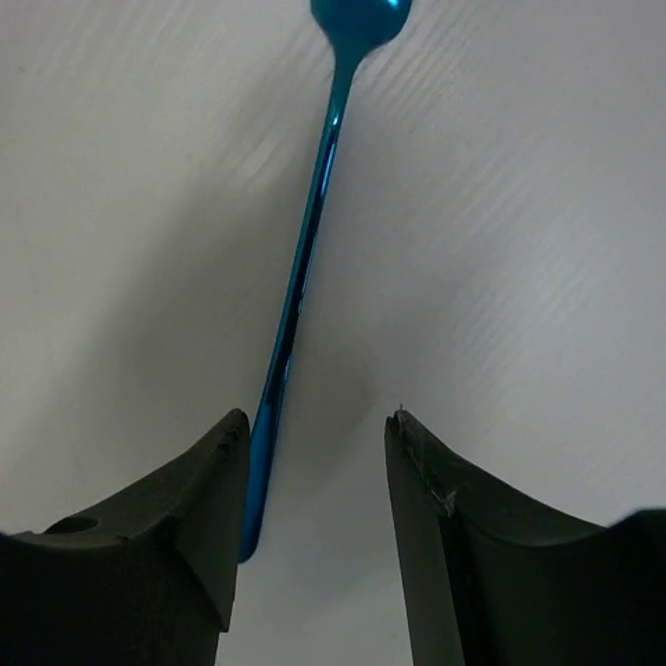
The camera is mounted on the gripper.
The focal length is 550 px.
Is the fingertip distance to the shiny bright blue metal utensil near (x=304, y=264) shorter than 0.07 m? Return a boolean. true
